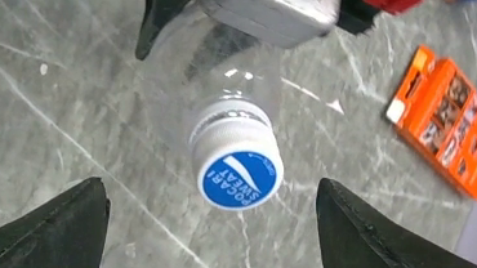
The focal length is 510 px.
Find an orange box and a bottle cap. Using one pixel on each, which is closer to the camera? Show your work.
Orange box: pixel (437, 111), depth ≈ 57.7 cm
Bottle cap: pixel (236, 157), depth ≈ 16.0 cm
Compare the depths: 16.0 < 57.7
Answer: bottle cap
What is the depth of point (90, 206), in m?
0.13
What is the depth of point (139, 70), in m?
0.42
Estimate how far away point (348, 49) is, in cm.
53.1
